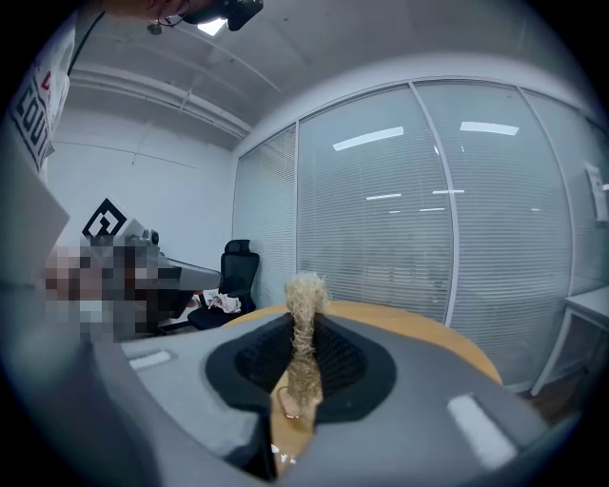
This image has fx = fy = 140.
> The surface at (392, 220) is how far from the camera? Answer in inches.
Approximately 31.5 in.
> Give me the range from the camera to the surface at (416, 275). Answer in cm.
Approximately 70.9 cm.
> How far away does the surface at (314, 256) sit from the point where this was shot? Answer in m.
Approximately 1.114 m.
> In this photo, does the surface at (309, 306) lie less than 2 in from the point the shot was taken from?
No.
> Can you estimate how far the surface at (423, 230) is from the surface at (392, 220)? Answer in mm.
Approximately 197 mm.
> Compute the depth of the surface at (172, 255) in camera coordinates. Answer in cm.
Approximately 134.3 cm.
